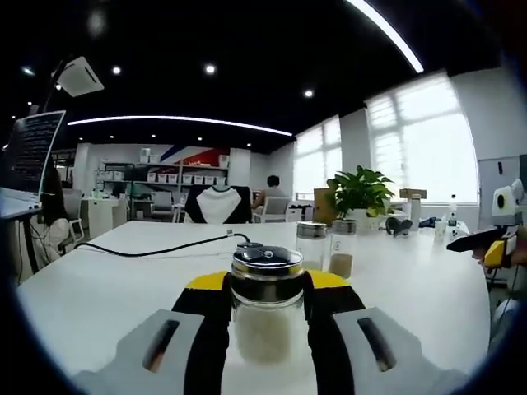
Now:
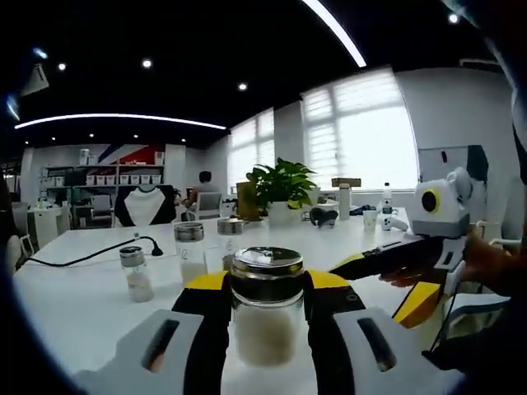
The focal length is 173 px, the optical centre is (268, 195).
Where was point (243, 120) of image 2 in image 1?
[308, 127]
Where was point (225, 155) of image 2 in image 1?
[291, 162]
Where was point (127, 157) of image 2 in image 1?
[190, 158]
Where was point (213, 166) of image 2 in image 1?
[279, 171]
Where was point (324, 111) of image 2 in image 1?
[388, 119]
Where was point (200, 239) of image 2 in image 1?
[323, 237]
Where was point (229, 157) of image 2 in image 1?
[295, 163]
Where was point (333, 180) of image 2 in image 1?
[401, 191]
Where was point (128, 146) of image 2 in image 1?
[191, 148]
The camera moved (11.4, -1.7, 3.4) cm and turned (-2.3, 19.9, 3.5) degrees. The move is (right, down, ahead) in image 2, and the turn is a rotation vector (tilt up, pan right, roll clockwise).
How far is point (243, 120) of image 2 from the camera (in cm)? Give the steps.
In image 1: (308, 127)
Lens distortion: too large to triangulate
Depth ≈ 389.0 cm
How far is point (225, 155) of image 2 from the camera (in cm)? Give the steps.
In image 1: (291, 162)
Lens distortion: small
Corrected for the turn = (291, 162) rotated by (2.3, -19.9, -3.5) degrees = (228, 155)
Disparity in x = 228 - 225 = 3 px, too small to triangulate
Depth ≈ 447.0 cm
